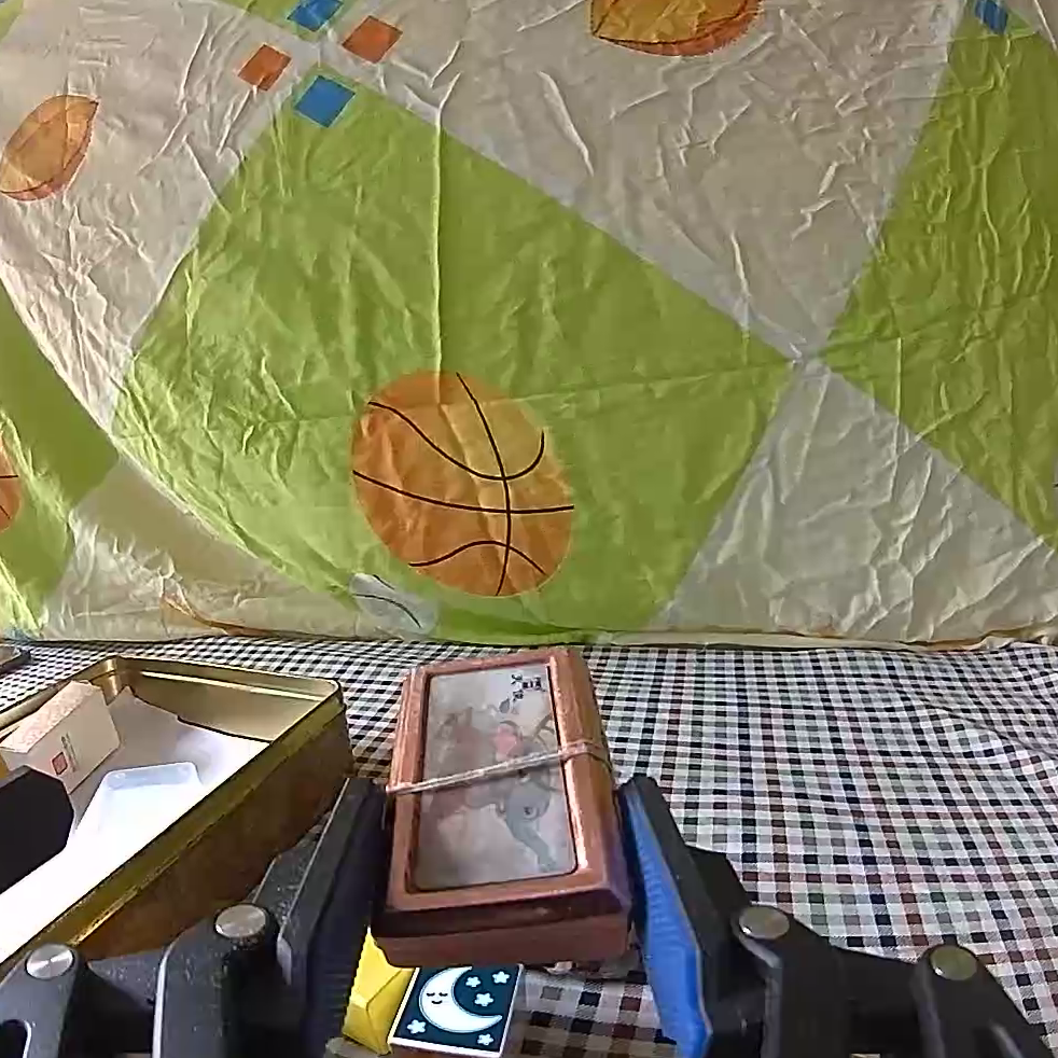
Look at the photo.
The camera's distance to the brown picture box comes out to 10.2 centimetres.
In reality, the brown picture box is 4.0 centimetres wide.
